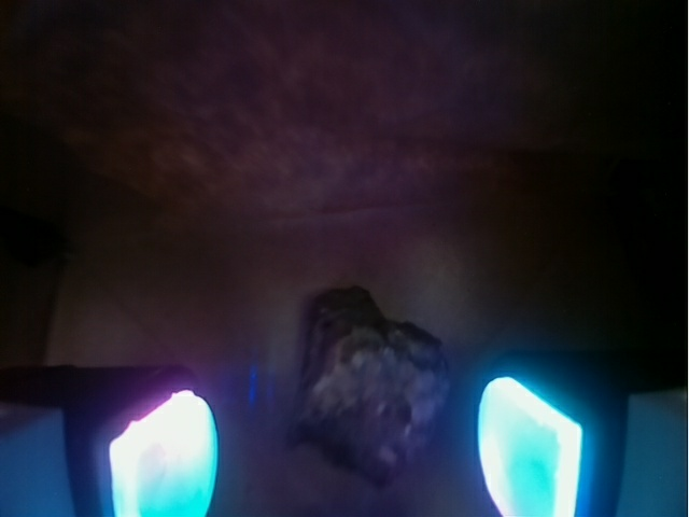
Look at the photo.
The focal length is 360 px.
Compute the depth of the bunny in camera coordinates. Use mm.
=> There isn't a bunny in this view.
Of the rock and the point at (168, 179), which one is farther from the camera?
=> I think the point at (168, 179).
